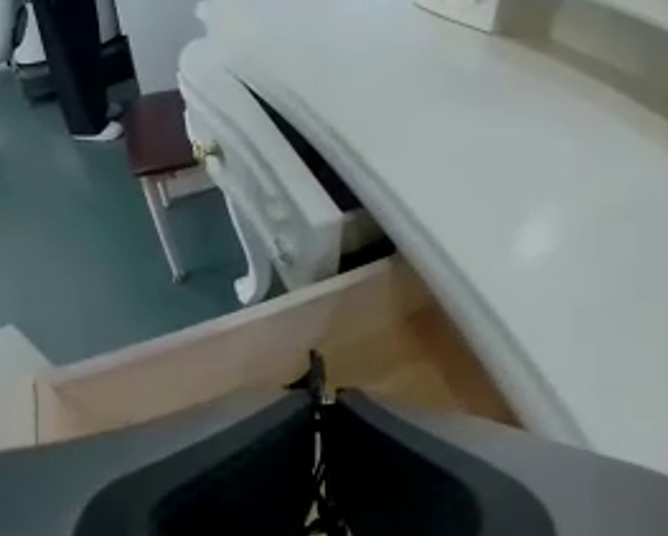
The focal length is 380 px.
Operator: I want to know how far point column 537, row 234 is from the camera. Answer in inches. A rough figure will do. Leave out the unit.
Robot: 7
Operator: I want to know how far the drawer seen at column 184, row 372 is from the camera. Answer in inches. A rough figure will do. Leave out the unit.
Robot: 9
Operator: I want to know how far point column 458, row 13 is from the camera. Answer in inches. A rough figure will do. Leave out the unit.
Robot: 17
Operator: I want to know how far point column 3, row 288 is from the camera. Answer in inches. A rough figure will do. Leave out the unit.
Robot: 40
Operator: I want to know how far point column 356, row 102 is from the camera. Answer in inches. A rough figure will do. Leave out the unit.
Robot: 11
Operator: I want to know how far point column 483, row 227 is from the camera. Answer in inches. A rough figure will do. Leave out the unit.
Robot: 7
